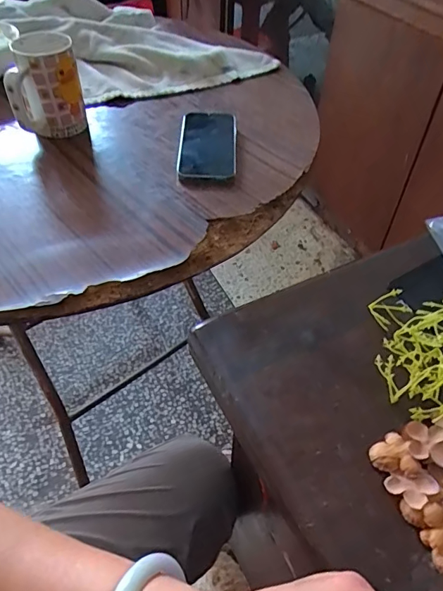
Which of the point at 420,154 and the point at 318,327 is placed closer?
the point at 318,327

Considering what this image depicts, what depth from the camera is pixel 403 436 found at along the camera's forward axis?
0.334 m

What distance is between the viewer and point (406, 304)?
1.379 feet

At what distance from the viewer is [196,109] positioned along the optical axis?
731 mm

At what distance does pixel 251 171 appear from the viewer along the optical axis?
2.106 ft

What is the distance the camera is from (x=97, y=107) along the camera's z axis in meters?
0.745

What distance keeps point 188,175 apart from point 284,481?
0.417 m

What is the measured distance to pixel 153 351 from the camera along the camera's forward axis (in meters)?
1.339

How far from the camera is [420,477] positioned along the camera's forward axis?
0.314 m

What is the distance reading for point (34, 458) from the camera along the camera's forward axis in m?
1.102

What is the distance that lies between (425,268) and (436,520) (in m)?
0.241

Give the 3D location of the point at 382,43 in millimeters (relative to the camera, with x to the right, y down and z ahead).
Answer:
(440, -691, 1241)

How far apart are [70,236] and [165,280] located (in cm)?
12.9

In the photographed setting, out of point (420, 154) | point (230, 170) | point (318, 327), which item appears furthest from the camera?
point (420, 154)

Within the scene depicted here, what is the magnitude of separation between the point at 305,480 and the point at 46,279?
33.2 centimetres

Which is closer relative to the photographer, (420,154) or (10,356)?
(420,154)

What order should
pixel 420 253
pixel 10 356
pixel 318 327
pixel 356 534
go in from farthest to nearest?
pixel 10 356, pixel 420 253, pixel 318 327, pixel 356 534

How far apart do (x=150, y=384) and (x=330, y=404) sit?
3.116 feet

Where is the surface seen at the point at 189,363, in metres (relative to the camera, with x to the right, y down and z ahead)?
(-0.091, 0.196, 1.313)

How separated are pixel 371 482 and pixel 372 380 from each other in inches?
3.27

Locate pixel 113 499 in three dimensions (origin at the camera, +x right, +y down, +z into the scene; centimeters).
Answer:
(-12.1, 22.8, 51.2)

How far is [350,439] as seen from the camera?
33.4 centimetres

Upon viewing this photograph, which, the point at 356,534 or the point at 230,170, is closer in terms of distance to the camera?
the point at 356,534
